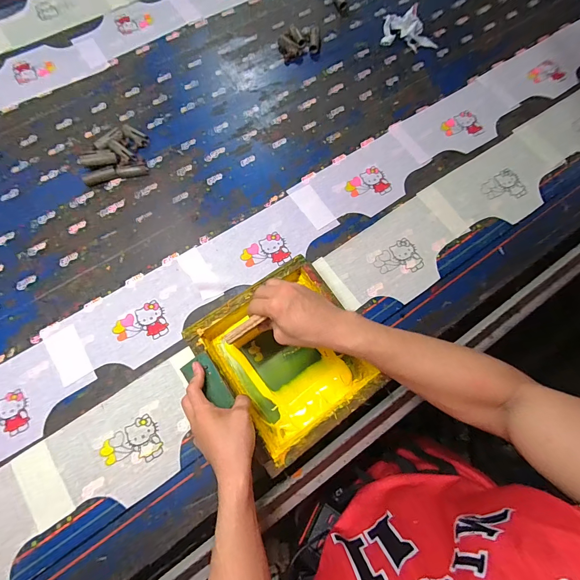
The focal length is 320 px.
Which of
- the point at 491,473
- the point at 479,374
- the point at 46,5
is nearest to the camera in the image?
the point at 479,374

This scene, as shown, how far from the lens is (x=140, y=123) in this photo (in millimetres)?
656

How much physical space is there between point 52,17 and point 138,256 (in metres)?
0.664

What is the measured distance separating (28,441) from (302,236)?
1.756ft

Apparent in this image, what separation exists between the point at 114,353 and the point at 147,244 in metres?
0.197

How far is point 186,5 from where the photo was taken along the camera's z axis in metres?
0.766

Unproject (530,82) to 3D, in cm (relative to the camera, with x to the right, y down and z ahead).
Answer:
(51.7, -44.5, 68.7)

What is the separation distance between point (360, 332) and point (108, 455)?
1.359 feet

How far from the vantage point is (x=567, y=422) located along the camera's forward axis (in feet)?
0.930

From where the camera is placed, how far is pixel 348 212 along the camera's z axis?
604mm

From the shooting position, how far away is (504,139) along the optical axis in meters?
0.651

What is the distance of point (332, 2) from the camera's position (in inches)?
29.95

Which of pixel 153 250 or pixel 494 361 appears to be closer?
pixel 494 361

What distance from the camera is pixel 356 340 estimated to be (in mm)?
386

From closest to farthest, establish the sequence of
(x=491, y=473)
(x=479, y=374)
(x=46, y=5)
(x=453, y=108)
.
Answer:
(x=479, y=374), (x=491, y=473), (x=453, y=108), (x=46, y=5)

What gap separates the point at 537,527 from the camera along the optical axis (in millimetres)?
237

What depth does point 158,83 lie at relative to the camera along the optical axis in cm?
69.3

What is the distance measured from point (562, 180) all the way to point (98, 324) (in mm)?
885

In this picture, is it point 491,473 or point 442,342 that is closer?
point 442,342

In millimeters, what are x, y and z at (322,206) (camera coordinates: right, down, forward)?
(62, -158, 604)

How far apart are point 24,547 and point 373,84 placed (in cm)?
100.5

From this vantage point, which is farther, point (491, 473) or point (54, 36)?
point (54, 36)

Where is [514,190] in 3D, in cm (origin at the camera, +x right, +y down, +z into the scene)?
(42.9, -19.0, 61.1)
